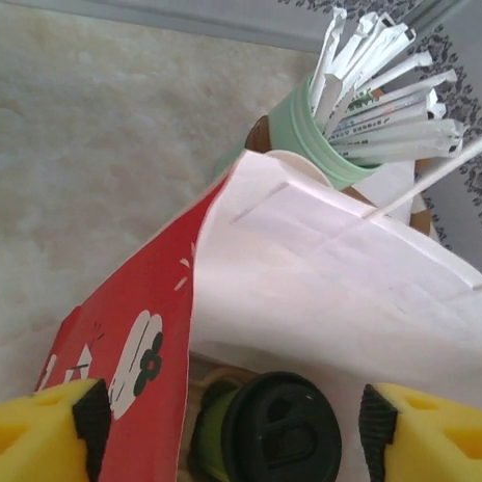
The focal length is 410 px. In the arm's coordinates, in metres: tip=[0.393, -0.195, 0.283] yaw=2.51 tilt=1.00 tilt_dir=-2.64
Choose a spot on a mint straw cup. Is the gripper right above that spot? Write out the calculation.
Mint straw cup: pixel (295, 132)
Spot straight below the gripper: (37, 418)
Gap right in the picture: about 0.139 m
Gap up in the picture: about 0.223 m
Picture right, in the arm's axes = (cos(yaw), sin(yaw)) = (cos(2.51), sin(2.51)) = (-0.807, 0.590)
Picture up, in the arm's axes = (-sin(yaw), cos(yaw)) = (-0.590, -0.807)
Move = gap right * picture right + gap up * picture up = 0.139 * (-0.807, 0.590) + 0.223 * (-0.590, -0.807) = (-0.244, -0.098) m
New position = tip + move = (0.393, -0.195) + (-0.244, -0.098) = (0.149, -0.293) m
Distance to move = sqrt((-0.244)^2 + (-0.098)^2) = 0.263 m
Lined up (within 0.02 m)? 0.263 >= 0.02, so no
